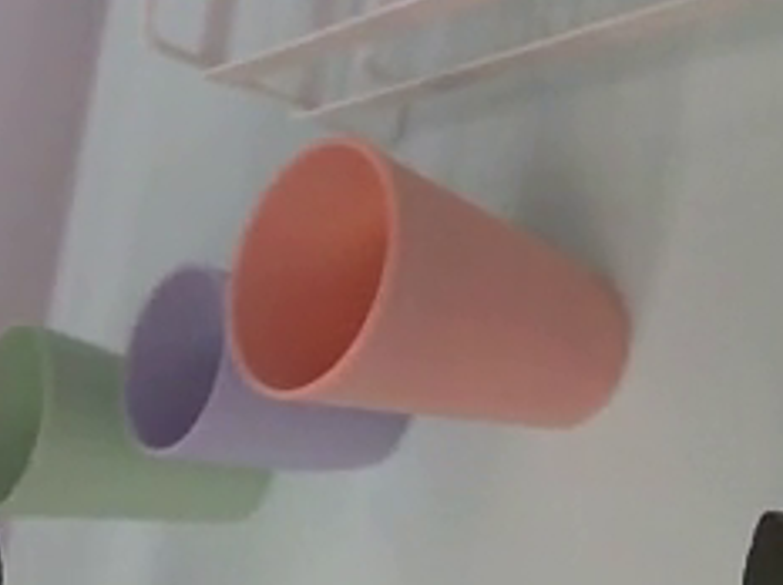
What is the distance between the camera and the pale green cup at x=48, y=448, in centimeters? Round it. Don't use digits.
=> Fifty-five centimetres
What is the distance between the camera and the lavender plastic tumbler at x=226, y=421, in centimeters? Round it. Don't use digits.
=> Fifty centimetres
What is the distance between the camera and the salmon-pink cup at x=384, y=294, in centimeters? Round it. Don't use digits.
=> Thirty-nine centimetres
Need the salmon-pink cup at x=384, y=294's length. Report lengths in centimeters. Round it. Don't use digits.
=> Fourteen centimetres
How wide is the salmon-pink cup at x=384, y=294, so I know how far to open the claw, in centimeters? Round it. Don't use digits.
=> Seven centimetres
